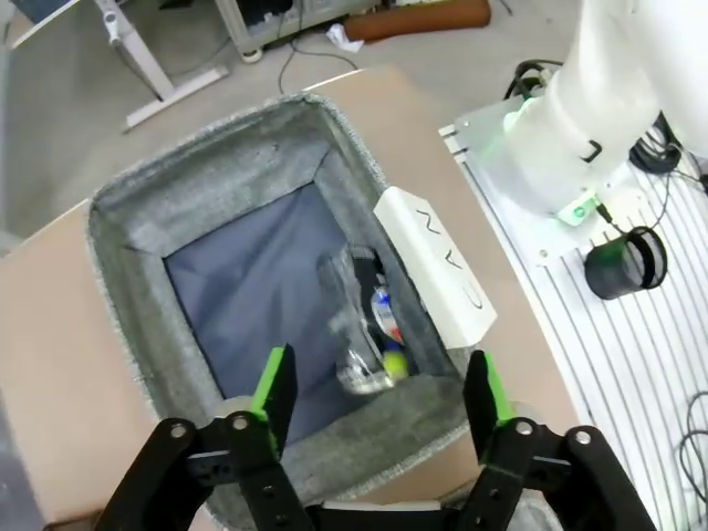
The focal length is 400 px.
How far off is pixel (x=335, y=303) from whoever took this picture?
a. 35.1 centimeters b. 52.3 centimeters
a
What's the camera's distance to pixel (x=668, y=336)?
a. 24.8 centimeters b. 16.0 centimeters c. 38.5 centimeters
c
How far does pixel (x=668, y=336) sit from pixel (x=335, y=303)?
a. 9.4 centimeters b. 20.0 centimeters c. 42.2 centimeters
c
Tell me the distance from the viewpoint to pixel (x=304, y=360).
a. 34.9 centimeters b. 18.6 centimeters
a
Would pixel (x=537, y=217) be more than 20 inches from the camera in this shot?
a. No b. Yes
a
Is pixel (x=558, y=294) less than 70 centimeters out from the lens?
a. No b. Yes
b
